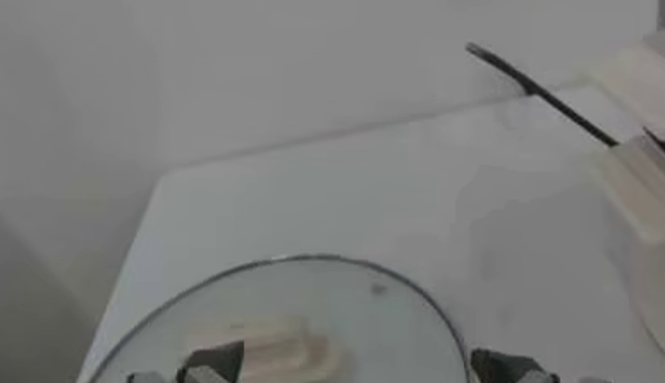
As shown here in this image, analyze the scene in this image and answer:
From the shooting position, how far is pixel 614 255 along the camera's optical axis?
0.43 meters

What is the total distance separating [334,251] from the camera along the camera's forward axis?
19.61 inches

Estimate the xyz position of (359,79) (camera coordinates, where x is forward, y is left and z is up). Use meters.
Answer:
(0.647, -0.031, 0.125)

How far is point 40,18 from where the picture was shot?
1.922 feet

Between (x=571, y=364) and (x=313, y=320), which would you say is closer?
(x=571, y=364)

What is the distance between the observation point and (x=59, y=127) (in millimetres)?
649

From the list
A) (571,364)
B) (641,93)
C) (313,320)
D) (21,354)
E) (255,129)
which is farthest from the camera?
(21,354)

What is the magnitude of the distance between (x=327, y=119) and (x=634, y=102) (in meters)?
0.45

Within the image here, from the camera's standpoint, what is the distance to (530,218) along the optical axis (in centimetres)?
48.6

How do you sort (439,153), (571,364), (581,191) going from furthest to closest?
1. (439,153)
2. (581,191)
3. (571,364)

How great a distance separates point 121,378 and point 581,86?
1.897 feet

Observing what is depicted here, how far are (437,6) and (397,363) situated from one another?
0.39 m

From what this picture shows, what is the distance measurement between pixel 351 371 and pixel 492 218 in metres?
0.20

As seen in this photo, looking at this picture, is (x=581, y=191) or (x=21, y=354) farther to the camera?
(x=21, y=354)

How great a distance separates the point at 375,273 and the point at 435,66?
291 mm

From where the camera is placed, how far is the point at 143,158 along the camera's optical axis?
675 mm

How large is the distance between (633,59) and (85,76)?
54.5 centimetres

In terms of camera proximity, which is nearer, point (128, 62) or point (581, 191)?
point (581, 191)

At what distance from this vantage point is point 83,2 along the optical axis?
581mm

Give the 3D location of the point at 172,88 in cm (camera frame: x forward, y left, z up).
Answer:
(63.5, 17.8, 11.4)

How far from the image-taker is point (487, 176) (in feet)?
1.81

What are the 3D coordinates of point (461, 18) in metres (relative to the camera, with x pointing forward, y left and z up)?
(0.617, -0.138, 0.185)

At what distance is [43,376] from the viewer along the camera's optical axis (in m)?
0.85
